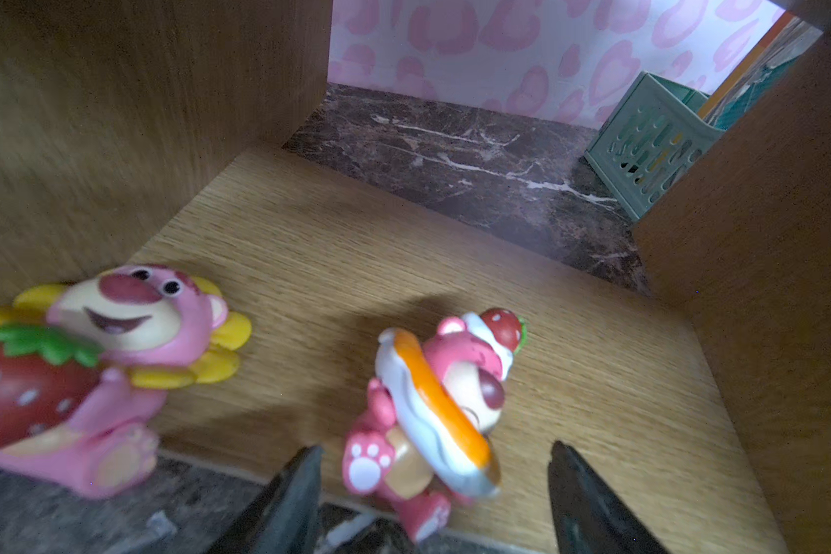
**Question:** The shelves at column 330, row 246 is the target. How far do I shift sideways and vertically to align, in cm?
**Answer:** left 5, up 2

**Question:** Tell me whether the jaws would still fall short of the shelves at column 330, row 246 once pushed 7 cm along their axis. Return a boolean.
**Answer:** true

